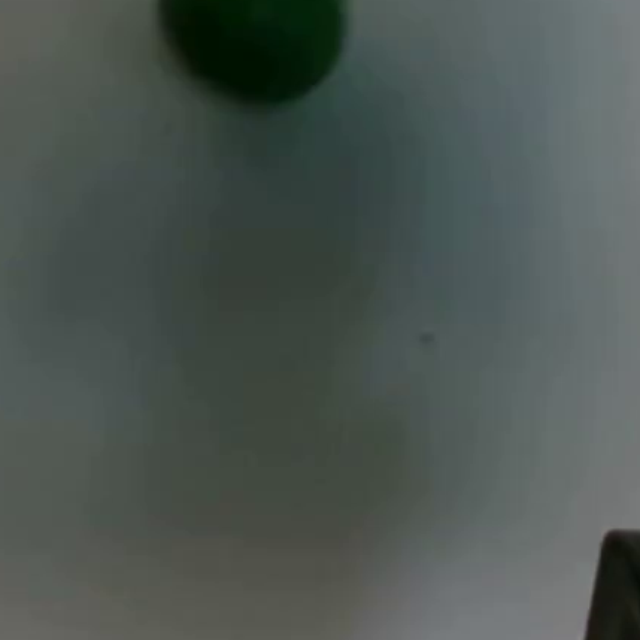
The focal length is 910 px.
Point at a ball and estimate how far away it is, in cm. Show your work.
Pixel: (252, 27)
Endpoints: (164, 35), (345, 35)
Apparent size = 345 − 164 = 181 px
Physical size ≈ 4.4 cm
Depth = focal length × physical size ÷ apparent size = 910 × 4.4 ÷ 181 = 22.1 cm
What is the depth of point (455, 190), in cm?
24.0
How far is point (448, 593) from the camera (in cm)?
23.1
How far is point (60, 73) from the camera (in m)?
0.238
